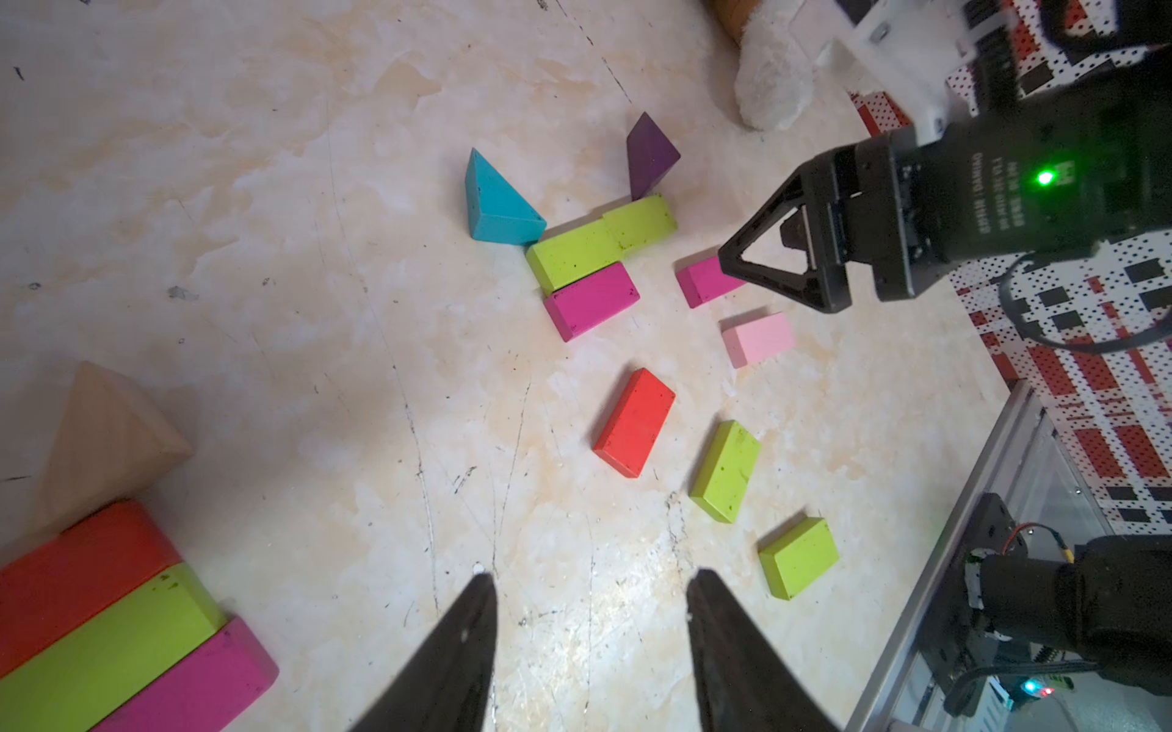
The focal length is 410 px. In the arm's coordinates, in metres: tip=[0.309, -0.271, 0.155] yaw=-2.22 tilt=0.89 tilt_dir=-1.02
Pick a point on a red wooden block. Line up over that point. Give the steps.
Red wooden block: pixel (636, 420)
Where the gripper would land: (484, 550)
Error right in the image ~ 0.086 m
Error up in the image ~ 0.069 m
Image right, in the arm's axes = (cos(yaw), sin(yaw)) = (cos(-2.22), sin(-2.22)) = (-0.605, -0.797)
Image up, in the arm's axes = (-sin(yaw), cos(yaw)) = (0.797, -0.605)
Move = error right * image right + error up * image up = 0.086 * (-0.605, -0.797) + 0.069 * (0.797, -0.605) = (0.003, -0.110) m
New position = tip + move = (0.309, -0.271) + (0.003, -0.110) = (0.312, -0.381) m
Length of the move = sqrt(0.003**2 + (-0.110)**2) = 0.110 m
Lined up already (within 0.02 m)? 0.110 >= 0.02, so no
